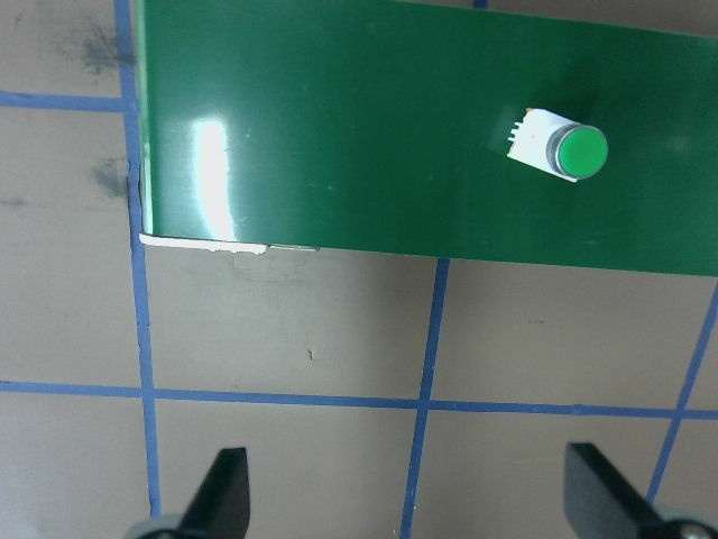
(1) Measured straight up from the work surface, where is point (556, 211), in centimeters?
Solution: 7.0 centimeters.
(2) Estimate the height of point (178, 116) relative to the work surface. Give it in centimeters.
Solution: 7.0 centimeters.
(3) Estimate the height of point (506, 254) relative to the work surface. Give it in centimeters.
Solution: 7.2 centimeters.
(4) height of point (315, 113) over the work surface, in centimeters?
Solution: 6.8 centimeters.
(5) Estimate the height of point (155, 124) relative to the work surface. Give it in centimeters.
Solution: 7.0 centimeters.
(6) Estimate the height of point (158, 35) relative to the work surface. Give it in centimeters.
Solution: 6.9 centimeters.
